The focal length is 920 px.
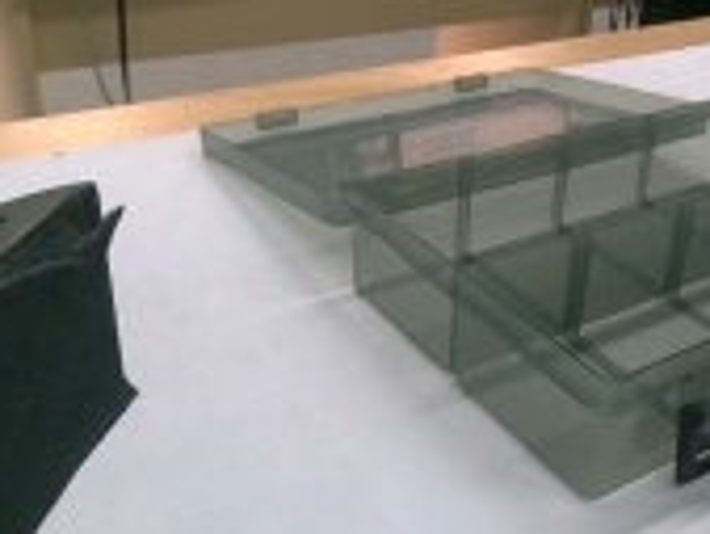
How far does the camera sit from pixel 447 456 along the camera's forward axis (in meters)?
0.258

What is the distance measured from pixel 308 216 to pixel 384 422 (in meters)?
0.131

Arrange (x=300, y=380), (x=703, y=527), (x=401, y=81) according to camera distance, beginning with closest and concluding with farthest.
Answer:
(x=703, y=527), (x=300, y=380), (x=401, y=81)

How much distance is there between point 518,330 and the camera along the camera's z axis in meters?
0.239

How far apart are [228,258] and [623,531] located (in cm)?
18.3

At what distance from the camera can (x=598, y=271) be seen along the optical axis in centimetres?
29.8

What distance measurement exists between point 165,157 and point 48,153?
0.217ft

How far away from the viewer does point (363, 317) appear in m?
0.319

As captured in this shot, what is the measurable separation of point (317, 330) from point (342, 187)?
49 mm

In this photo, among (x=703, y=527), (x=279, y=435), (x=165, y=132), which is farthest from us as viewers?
(x=165, y=132)

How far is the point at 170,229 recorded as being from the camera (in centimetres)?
37.5

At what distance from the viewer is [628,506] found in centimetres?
24.0

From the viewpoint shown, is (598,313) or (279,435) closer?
(279,435)

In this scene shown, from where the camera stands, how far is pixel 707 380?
0.755 feet

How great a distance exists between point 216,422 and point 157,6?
1.414 metres

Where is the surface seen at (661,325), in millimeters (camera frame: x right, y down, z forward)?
(107, 21, 309)

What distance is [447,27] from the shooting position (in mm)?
1764

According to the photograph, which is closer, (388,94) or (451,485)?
(451,485)

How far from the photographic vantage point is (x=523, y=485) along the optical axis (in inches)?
9.76

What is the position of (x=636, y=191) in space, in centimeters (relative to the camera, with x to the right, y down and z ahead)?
(12.3, -3.3, 38.5)

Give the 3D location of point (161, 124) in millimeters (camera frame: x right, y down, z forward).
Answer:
(-103, -78, 506)

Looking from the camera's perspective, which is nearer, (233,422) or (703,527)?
(703,527)

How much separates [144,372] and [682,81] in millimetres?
385
